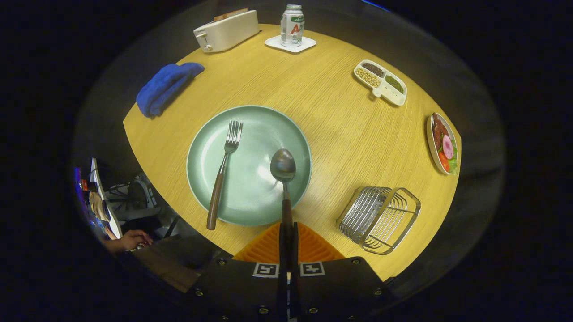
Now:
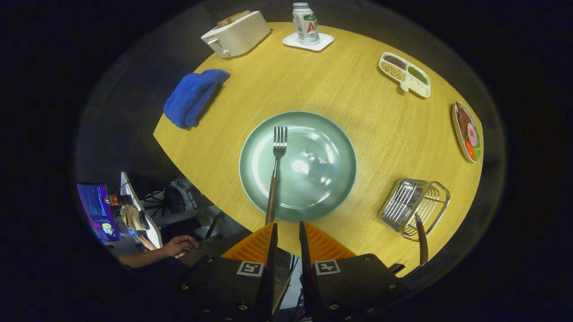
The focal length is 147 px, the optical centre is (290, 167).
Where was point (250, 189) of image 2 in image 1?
[195, 184]
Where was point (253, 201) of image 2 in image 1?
[197, 197]
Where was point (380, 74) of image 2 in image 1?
[353, 79]
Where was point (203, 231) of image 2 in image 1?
[163, 230]
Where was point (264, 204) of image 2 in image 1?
[207, 201]
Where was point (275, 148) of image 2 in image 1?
[227, 143]
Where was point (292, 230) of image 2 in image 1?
[238, 235]
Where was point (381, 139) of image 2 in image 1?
[343, 142]
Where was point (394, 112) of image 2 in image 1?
[361, 116]
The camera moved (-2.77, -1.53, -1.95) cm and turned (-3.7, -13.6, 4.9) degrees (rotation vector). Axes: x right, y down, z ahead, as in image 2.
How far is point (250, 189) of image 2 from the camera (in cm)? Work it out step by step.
Match in image 1: (195, 184)
Lens distortion: too large to triangulate
Estimated depth ≈ 26.1 cm
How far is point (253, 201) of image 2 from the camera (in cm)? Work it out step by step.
Match in image 1: (197, 197)
Lens distortion: too large to triangulate
Estimated depth ≈ 25.3 cm
